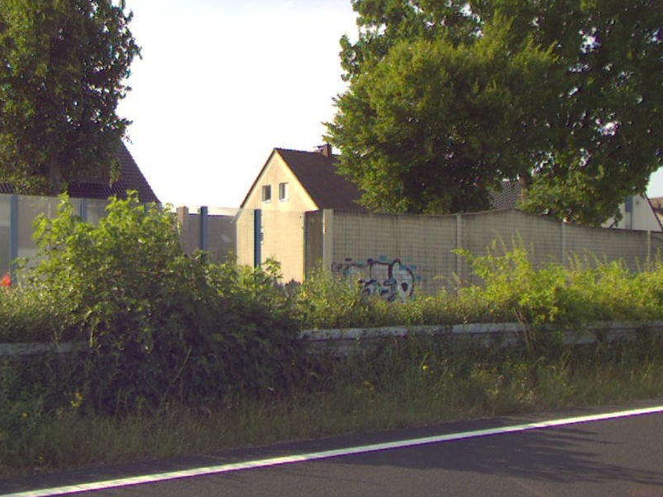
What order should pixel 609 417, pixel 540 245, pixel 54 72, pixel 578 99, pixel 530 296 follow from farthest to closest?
pixel 578 99, pixel 540 245, pixel 54 72, pixel 530 296, pixel 609 417

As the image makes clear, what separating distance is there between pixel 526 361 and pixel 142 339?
18.5 ft

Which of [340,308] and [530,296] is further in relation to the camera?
[530,296]

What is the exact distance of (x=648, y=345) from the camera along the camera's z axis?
13.1 meters

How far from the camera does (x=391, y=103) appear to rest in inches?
1268

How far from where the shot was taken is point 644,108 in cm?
3986

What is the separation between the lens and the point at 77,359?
7019 millimetres

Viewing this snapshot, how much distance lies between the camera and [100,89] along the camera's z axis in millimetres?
26436

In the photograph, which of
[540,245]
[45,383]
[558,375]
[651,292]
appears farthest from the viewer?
[540,245]

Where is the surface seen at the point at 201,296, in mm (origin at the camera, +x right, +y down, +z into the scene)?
(-1219, 431, 7590)

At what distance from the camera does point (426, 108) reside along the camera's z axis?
106 feet

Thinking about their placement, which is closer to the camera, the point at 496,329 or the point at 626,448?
the point at 626,448

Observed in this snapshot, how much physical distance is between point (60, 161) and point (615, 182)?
27006 mm

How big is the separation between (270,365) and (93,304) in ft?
6.87

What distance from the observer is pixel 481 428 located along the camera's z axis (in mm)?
7550

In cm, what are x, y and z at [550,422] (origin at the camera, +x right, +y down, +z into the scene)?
(196, 154, 811)

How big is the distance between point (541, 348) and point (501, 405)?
2.61m

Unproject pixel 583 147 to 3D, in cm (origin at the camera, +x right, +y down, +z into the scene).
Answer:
(1274, -503, 4635)

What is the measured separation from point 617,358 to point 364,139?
2260 cm

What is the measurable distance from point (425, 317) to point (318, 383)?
2.04 meters

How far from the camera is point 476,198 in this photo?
118ft

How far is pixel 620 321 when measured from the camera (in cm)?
1303
